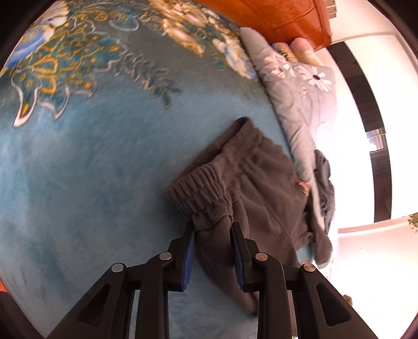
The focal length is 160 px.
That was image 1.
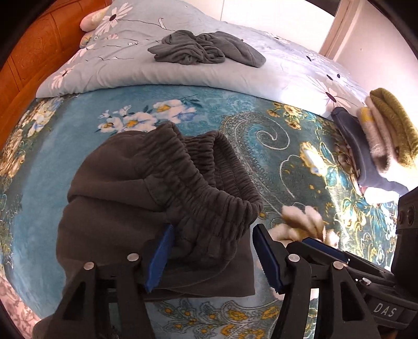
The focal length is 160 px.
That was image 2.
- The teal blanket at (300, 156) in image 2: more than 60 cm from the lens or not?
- No
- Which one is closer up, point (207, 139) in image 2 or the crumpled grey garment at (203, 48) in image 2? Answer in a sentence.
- Pretty sure it's point (207, 139) in image 2.
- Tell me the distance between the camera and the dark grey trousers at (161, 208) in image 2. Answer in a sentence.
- It's roughly 12.2 cm from the lens.
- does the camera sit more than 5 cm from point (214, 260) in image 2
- Yes
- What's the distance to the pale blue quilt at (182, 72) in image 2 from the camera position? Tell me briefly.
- Depth: 33.1 cm.
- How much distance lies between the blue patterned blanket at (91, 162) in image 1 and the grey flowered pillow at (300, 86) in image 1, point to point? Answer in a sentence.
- It's about 85.5 cm.
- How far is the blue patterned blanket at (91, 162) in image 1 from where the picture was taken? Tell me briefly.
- Estimated at 10.6 cm.
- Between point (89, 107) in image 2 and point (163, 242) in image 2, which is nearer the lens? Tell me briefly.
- Point (163, 242) in image 2, by the look of it.
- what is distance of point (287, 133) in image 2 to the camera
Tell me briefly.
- Close to 32.6 cm.
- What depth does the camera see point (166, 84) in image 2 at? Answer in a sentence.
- Point (166, 84) in image 2 sits about 36.4 cm away.
